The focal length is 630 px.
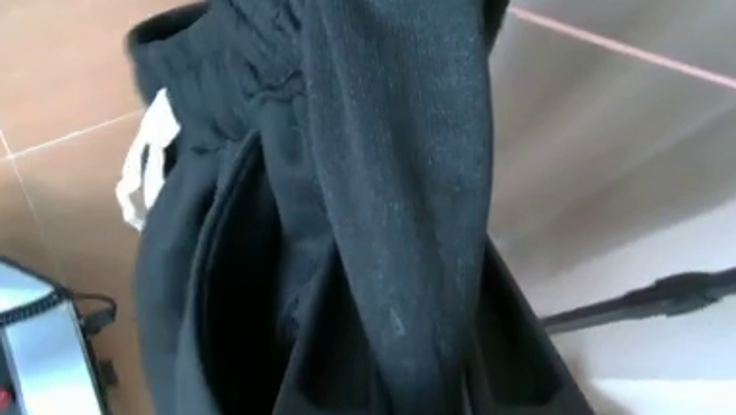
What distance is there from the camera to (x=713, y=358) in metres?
0.895

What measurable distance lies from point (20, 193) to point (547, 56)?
3.348 feet

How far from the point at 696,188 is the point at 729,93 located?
0.411 feet

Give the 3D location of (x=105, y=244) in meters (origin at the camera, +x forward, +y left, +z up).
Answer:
(1.221, 0.525, -0.074)

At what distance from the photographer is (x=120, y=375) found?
3.805 ft

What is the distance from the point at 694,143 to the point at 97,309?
93.8cm

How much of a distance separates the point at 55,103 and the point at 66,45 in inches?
5.37

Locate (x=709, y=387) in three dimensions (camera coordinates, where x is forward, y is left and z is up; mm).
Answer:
(945, -530, -279)

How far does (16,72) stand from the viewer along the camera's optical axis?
1.274m

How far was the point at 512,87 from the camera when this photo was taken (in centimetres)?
111.9

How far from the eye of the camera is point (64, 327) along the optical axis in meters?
0.938

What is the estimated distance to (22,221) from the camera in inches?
47.03

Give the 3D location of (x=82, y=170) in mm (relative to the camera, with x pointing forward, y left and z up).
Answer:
(1251, 582, 74)

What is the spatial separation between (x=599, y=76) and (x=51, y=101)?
1059 mm

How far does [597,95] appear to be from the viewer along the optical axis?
895 millimetres

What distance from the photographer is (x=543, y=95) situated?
3.464ft

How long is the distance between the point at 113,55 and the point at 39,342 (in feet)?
2.215

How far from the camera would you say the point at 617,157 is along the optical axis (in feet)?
3.242
